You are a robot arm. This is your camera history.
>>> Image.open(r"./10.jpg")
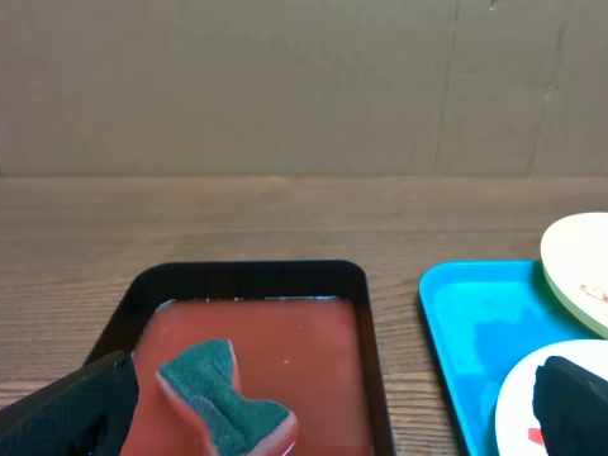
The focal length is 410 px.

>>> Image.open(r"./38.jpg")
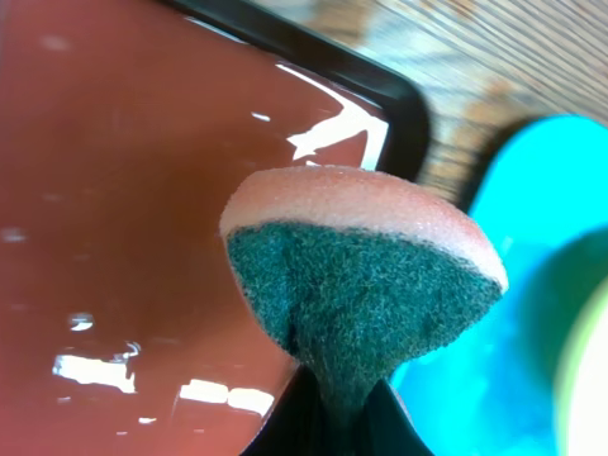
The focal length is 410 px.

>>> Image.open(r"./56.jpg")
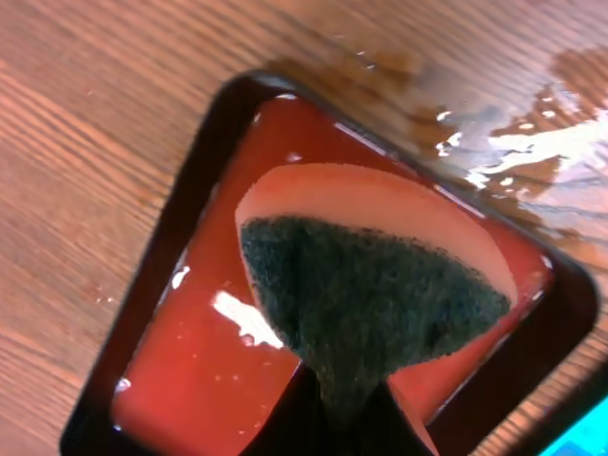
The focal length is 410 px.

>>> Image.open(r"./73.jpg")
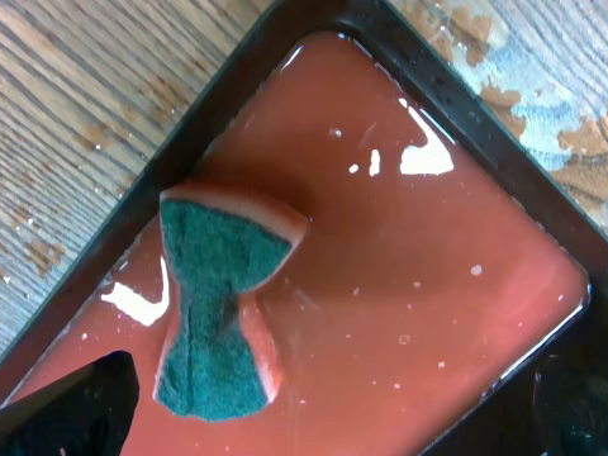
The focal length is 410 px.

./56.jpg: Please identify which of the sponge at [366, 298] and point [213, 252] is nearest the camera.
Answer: The nearer to the camera, of the sponge at [366, 298] and point [213, 252], is the sponge at [366, 298].
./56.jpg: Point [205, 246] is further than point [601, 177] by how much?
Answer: Subtracting the depth of point [601, 177] from that of point [205, 246] gives 2.1 in.
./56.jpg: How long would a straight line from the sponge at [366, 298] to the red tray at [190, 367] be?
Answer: The distance separating the sponge at [366, 298] and the red tray at [190, 367] is roughly 8.9 in.
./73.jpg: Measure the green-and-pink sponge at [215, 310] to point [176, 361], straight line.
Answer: A string stretched from the green-and-pink sponge at [215, 310] to point [176, 361] would measure 1.1 in.
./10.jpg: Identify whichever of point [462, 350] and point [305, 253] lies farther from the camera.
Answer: Given point [462, 350] and point [305, 253], the farther one from the lens is point [305, 253].
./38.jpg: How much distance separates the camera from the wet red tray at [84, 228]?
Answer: The camera is separated from the wet red tray at [84, 228] by 7.5 in.
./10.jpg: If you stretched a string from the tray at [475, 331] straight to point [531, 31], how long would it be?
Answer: Measured in 3D, the distance from the tray at [475, 331] to point [531, 31] is 16.7 in.
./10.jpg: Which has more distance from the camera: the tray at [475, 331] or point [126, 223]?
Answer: In terms of distance to the camera, between point [126, 223] and the tray at [475, 331] the larger belongs to point [126, 223].
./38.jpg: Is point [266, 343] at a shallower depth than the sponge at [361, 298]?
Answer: no
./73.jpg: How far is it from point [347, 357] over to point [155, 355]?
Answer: The vector from point [347, 357] to point [155, 355] has a length of 3.5 in.
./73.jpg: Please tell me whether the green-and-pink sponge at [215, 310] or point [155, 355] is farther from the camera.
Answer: Of the green-and-pink sponge at [215, 310] and point [155, 355], the one farther from the camera is point [155, 355].
